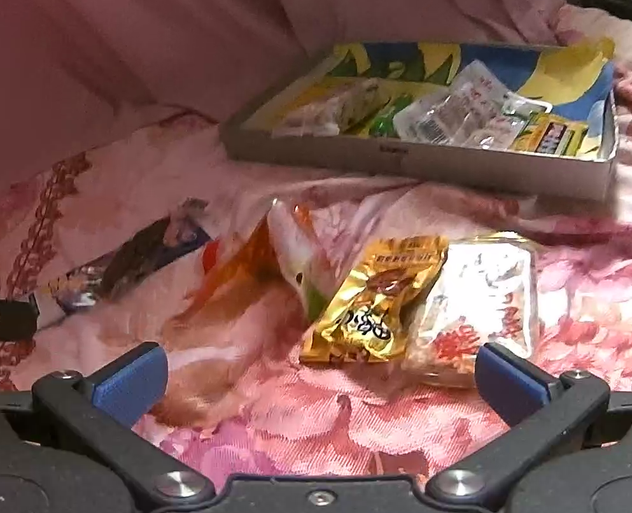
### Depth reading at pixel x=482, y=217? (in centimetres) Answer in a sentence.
Pixel x=482, y=217 is at a depth of 32.7 centimeters.

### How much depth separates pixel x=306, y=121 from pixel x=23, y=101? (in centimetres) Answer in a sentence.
Along the optical axis, pixel x=23, y=101 lies beyond pixel x=306, y=121 by 13.1 centimeters.

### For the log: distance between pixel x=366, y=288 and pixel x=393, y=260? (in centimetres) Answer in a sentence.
Measured point to point, pixel x=366, y=288 and pixel x=393, y=260 are 2.7 centimeters apart.

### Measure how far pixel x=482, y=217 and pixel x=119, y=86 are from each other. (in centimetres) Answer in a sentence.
The 3D distance between pixel x=482, y=217 and pixel x=119, y=86 comes to 48.7 centimeters.

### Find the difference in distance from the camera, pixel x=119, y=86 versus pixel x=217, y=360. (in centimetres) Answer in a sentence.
The offset in depth of pixel x=119, y=86 relative to pixel x=217, y=360 is 29.4 centimeters.

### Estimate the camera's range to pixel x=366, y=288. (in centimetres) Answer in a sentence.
From the lens, pixel x=366, y=288 is about 29.1 centimeters away.

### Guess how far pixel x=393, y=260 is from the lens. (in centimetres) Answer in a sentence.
The range from the camera to pixel x=393, y=260 is 30.2 centimeters.

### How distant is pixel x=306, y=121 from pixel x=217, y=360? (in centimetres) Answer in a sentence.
Going straight from pixel x=217, y=360 to pixel x=306, y=121 covers 21.8 centimeters.

